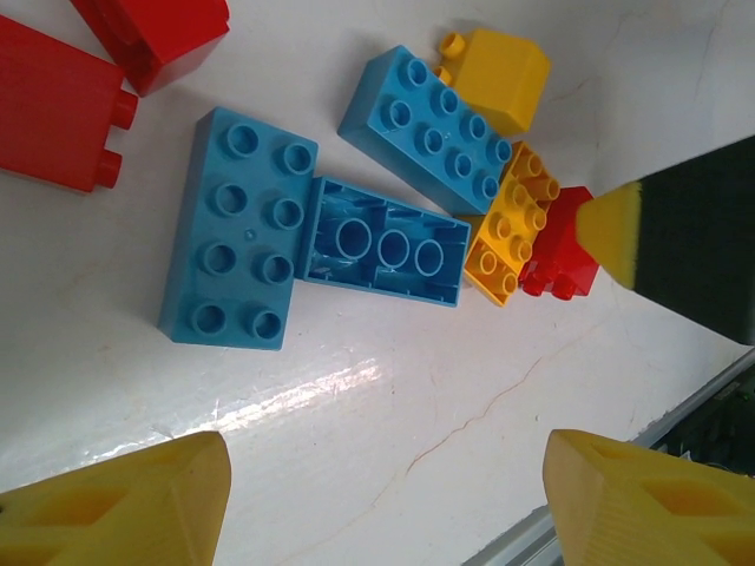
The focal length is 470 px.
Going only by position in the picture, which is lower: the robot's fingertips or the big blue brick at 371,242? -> The robot's fingertips
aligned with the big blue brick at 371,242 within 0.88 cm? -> Nope
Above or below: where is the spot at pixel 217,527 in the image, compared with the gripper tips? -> Below
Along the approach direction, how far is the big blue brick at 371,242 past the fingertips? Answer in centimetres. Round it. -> ~7 cm
